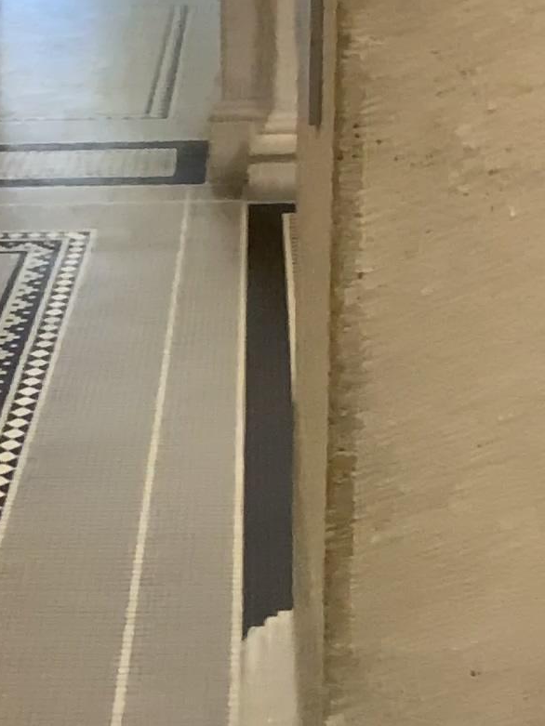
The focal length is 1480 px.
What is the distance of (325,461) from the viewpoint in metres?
1.24

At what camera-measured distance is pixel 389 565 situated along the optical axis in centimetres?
127

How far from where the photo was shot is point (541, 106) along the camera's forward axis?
1.12 metres

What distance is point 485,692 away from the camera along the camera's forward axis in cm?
132

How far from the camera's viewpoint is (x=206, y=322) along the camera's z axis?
4.11 meters

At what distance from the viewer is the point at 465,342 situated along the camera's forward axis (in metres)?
1.19

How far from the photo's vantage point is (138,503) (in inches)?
125

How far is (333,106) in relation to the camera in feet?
3.72
